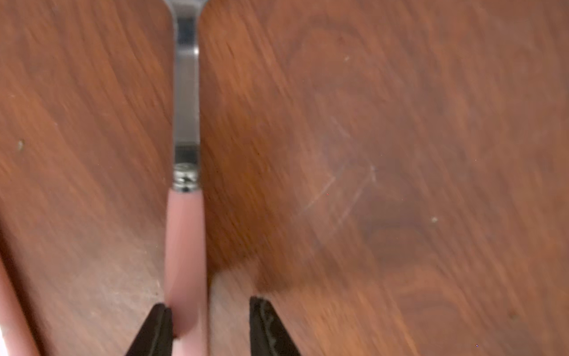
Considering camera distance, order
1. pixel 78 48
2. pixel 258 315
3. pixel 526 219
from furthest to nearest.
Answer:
pixel 526 219, pixel 258 315, pixel 78 48

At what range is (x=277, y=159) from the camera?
90 mm

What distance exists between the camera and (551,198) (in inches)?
4.40

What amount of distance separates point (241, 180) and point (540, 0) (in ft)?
0.292

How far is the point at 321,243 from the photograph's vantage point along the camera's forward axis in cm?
10.2

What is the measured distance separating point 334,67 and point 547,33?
0.056 m

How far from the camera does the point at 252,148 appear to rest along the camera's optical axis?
3.45 inches

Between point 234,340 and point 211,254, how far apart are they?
0.033 metres

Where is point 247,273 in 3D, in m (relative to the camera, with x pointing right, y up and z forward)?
(-0.013, -0.029, 0.101)

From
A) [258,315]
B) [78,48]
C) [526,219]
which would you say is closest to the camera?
[78,48]

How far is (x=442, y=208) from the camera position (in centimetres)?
10.6

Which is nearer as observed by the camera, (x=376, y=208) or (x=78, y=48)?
(x=78, y=48)

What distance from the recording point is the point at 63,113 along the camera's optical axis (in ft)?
0.244

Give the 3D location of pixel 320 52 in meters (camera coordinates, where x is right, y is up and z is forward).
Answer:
(0.009, 0.032, 0.083)

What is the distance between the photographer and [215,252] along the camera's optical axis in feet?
0.317

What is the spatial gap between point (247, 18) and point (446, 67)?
0.056 metres

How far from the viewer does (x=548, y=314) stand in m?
0.127

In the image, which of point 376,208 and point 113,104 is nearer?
point 113,104

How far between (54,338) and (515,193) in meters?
0.159

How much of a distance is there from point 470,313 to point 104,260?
0.404ft

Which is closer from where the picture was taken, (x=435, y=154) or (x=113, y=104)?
(x=113, y=104)

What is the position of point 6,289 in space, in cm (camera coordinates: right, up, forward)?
(-9.0, -3.5, 8.3)

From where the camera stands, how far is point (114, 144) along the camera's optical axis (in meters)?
0.080
